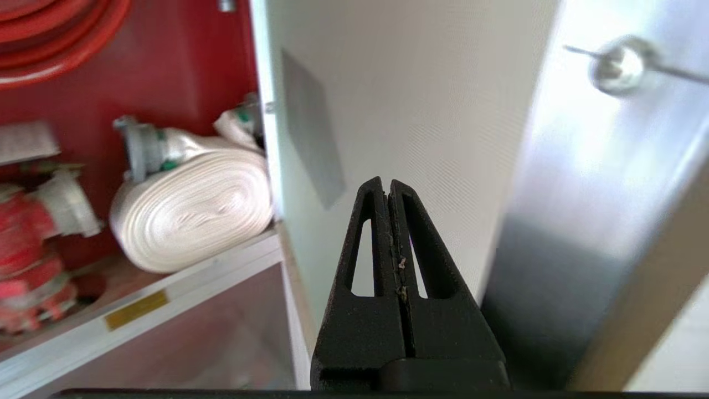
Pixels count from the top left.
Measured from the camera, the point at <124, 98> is 62.0 centimetres away.
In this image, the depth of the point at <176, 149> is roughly 62.1 centimetres.
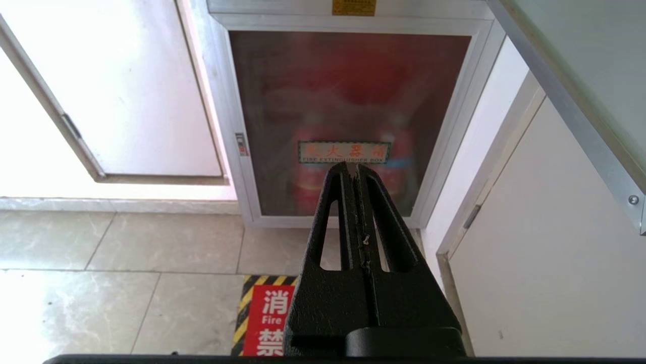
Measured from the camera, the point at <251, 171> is 107.0 centimetres away.
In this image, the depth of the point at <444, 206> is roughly 112.2 centimetres.
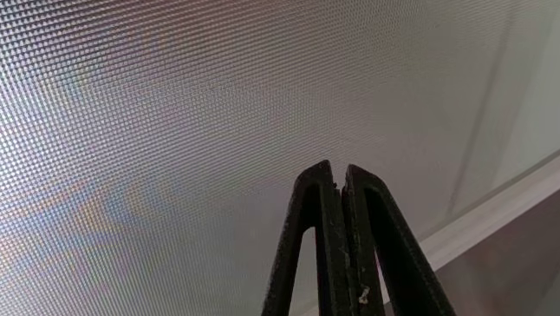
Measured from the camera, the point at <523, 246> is 57.9 centimetres away.
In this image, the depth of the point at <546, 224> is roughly 55.5 centimetres.
